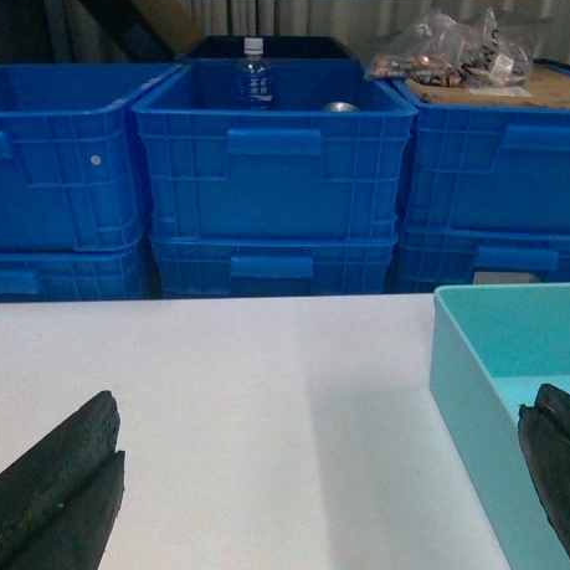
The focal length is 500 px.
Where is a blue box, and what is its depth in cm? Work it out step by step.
Position in the image: (291, 171)
Endpoints: (147, 150), (401, 150)
Apparent size = 401 - 147 = 254 px
Physical size ≈ 28.9 cm
Depth = focal length · physical size / apparent size = 500 · 28.9 / 254 = 56.9 cm
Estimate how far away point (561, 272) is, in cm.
67.8
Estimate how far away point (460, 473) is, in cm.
38.5
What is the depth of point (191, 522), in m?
0.351
